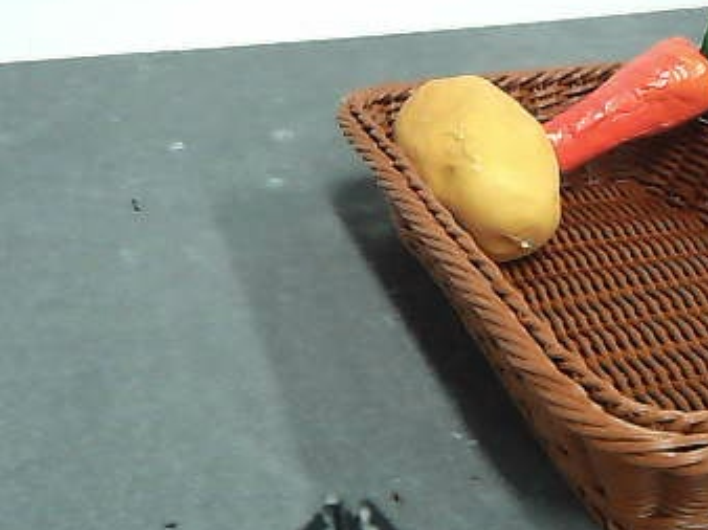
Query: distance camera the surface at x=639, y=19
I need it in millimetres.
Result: 810 millimetres
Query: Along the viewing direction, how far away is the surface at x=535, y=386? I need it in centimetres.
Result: 26.0 centimetres
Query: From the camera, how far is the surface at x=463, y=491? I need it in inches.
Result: 12.1 inches
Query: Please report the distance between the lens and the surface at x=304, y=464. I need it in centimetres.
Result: 32.0 centimetres
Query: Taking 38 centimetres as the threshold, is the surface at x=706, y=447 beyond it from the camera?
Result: no
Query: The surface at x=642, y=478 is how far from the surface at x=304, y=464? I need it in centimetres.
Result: 11.6 centimetres
